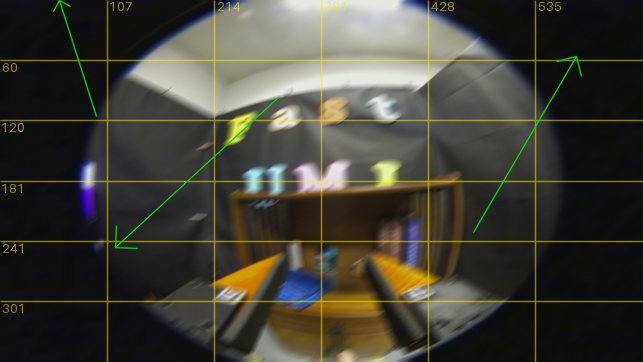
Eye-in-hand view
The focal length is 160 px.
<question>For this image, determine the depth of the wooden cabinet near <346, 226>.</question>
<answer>About 25.9 in.</answer>
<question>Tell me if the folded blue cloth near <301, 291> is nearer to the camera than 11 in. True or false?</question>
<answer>False.</answer>
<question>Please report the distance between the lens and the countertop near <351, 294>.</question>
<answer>About 16.1 in.</answer>
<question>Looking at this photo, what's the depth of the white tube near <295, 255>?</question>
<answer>About 24.3 in.</answer>
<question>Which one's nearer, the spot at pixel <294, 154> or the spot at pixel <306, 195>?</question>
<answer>The spot at pixel <306, 195>.</answer>
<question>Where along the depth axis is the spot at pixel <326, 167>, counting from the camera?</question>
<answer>About 39.5 in.</answer>
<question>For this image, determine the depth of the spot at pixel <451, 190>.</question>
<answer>About 11.3 in.</answer>
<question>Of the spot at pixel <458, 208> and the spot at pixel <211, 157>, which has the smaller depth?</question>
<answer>The spot at pixel <458, 208>.</answer>
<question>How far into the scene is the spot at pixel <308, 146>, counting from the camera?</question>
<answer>About 41.3 in.</answer>
